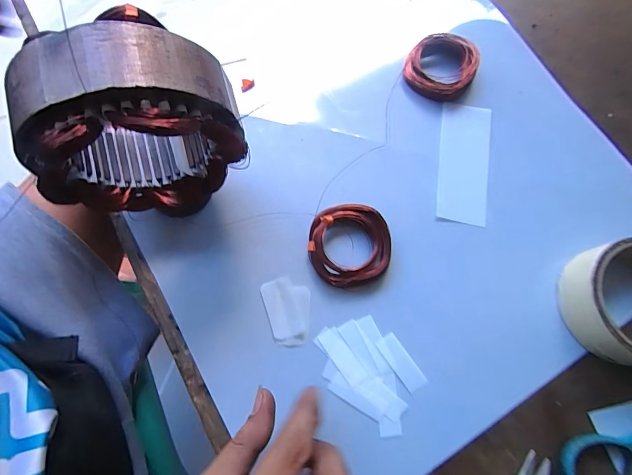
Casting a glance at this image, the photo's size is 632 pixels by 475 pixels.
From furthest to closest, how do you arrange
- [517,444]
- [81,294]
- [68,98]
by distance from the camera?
[81,294], [517,444], [68,98]

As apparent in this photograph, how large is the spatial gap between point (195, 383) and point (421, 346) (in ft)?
0.552

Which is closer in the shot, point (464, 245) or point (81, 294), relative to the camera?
point (464, 245)

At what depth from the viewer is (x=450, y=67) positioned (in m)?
0.325

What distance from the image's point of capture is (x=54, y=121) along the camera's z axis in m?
0.169

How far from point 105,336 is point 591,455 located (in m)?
0.486

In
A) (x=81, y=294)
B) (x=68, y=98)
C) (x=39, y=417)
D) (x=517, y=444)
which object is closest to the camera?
(x=68, y=98)

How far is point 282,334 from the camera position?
27.0 centimetres

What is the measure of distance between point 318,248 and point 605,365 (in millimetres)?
233

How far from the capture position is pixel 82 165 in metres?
0.220

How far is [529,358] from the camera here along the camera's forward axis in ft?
0.897

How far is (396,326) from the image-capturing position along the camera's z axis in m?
0.276

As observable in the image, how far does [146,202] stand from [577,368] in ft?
1.120

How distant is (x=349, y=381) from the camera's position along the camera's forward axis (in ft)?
0.860

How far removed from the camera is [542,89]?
340 millimetres

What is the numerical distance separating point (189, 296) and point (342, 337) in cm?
12.2

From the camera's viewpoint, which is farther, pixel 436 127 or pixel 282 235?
pixel 436 127

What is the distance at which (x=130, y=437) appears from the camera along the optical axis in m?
0.413

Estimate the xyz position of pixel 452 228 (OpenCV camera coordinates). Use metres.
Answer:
(0.114, -0.007, 0.301)

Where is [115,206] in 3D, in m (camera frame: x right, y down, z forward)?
(-0.134, -0.021, 0.241)

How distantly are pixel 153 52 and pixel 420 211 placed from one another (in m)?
0.218

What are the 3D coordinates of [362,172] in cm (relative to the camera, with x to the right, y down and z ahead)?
(3.7, -5.2, 29.0)

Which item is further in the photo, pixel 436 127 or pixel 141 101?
pixel 436 127
